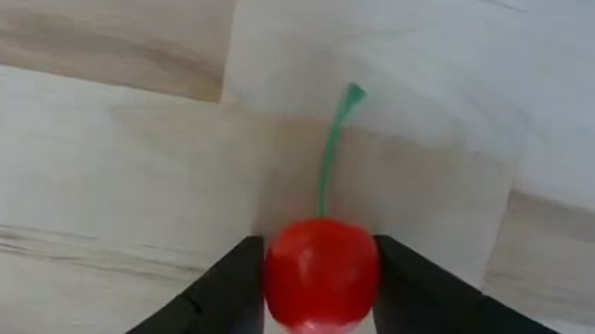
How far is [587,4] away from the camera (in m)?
0.102

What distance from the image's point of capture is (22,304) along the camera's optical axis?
0.358 ft

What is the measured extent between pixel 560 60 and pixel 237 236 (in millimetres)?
82

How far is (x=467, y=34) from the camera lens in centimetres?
10.2

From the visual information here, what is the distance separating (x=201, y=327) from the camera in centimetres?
6.2

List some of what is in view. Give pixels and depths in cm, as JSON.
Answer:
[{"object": "small red cherry", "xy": [320, 274], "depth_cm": 8.9}, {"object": "green stem", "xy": [331, 153], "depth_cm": 10.5}]

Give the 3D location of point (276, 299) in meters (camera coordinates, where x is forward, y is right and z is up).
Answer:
(0.092, -0.004, -0.027)

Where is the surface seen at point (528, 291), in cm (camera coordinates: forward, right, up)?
(11.3, 5.6, -3.1)

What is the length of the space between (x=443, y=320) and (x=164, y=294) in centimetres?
6.8

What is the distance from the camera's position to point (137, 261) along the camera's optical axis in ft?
0.356

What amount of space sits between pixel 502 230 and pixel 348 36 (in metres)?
0.058

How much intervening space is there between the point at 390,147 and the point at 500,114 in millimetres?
26

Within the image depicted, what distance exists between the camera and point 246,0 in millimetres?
100

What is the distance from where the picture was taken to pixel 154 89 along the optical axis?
10.1 centimetres

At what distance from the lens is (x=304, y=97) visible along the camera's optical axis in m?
0.103
